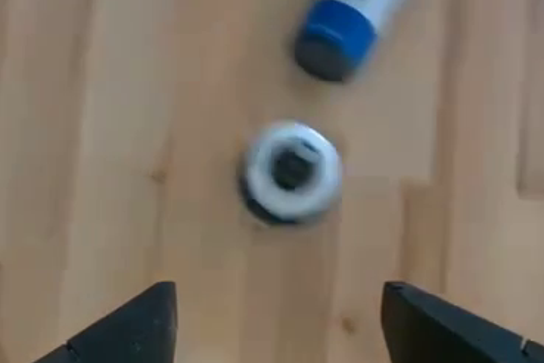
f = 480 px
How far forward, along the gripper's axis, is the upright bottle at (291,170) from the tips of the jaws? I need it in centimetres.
12.5 cm

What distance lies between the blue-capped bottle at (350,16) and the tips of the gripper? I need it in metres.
0.160 m

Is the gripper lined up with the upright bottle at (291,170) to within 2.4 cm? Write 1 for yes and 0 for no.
1

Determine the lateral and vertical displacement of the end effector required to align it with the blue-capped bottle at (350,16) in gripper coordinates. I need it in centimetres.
right 3.6 cm, up 6.9 cm

